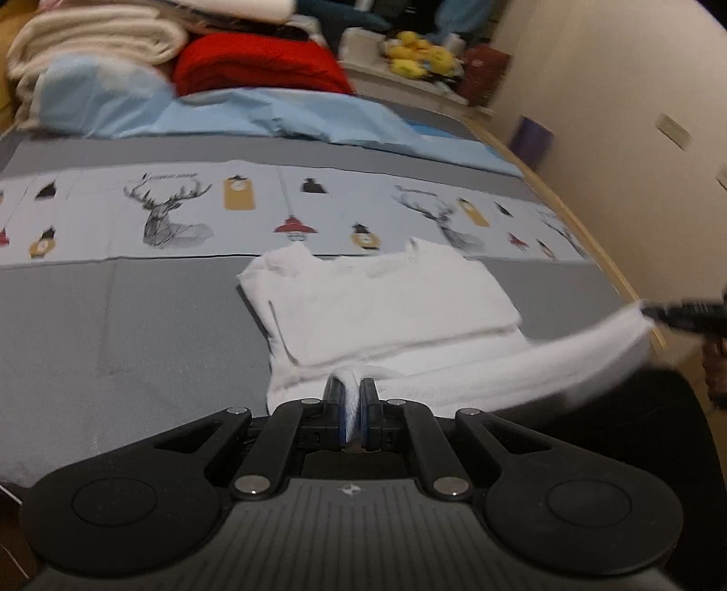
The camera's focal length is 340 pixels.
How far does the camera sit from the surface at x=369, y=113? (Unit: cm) It's roughly 91.0 cm from the lens.
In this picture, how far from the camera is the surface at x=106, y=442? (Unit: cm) Roughly 28.6 cm.
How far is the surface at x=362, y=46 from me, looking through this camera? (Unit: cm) It's roughly 165.2 cm from the lens.
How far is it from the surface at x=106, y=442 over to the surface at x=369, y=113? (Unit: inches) Around 40.3 in, point to point.
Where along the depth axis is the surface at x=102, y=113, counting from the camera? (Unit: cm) Roughly 60.5 cm from the viewpoint.
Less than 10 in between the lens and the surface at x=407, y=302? No.
